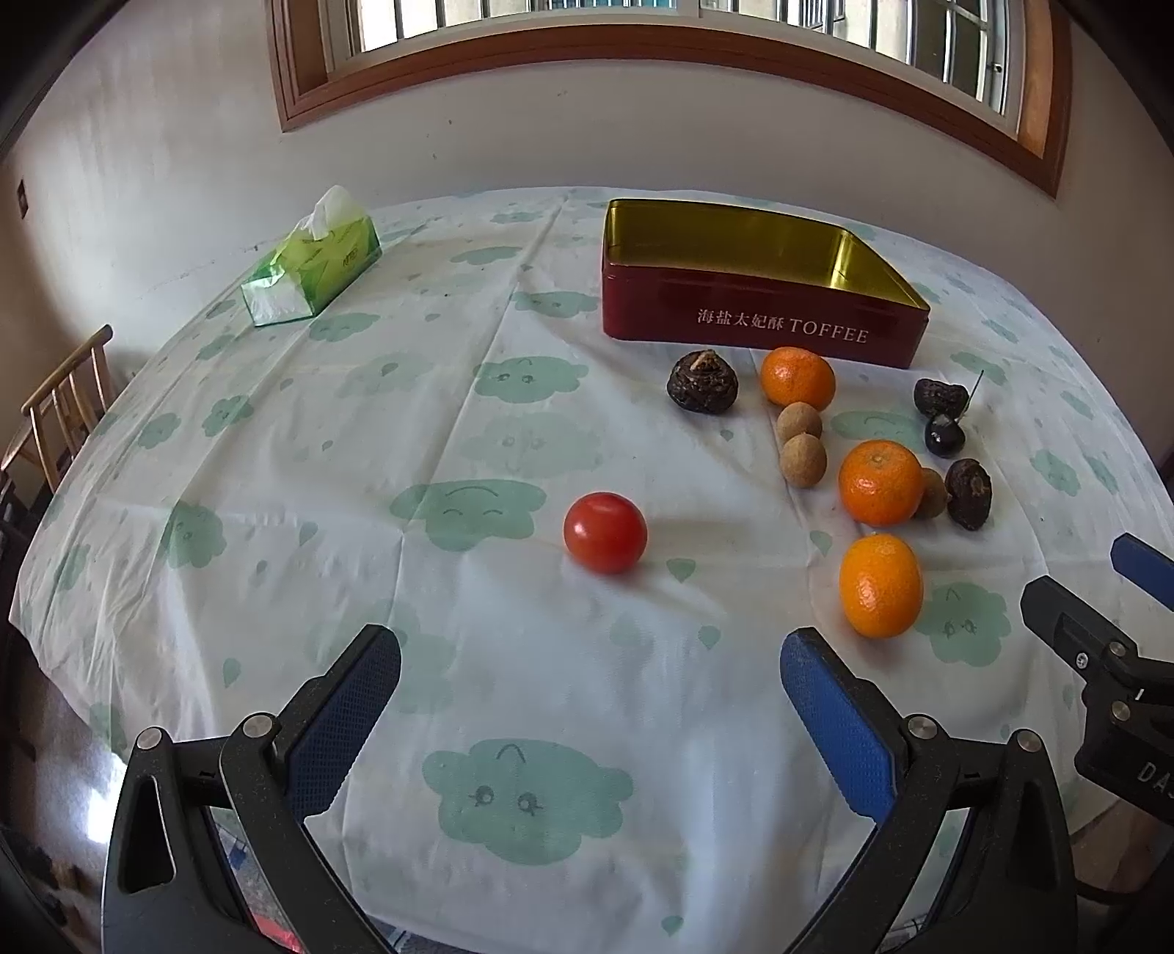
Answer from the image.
I'm curious, which is larger in real life, the green tissue pack or the red tomato seen at (604, 531)?
green tissue pack
Which direction, right or left, gets the red tomato seen at (604, 531) over to the green tissue pack?
left
For a robot that picked up the red toffee tin seen at (764, 323), which way would it carry it to reach the green tissue pack, left or right in the frame?
left
Relative to the photo, should the red tomato seen at (604, 531) be pushed down or up so it arrives at the red toffee tin seen at (764, 323)?
up
Relative to where the green tissue pack is in the frame, is the red tomato seen at (604, 531) up or down?
down
If the robot picked up the red tomato seen at (604, 531) and carried it to the red toffee tin seen at (764, 323), would that object end up farther from the camera or closer to it than where it started?
farther
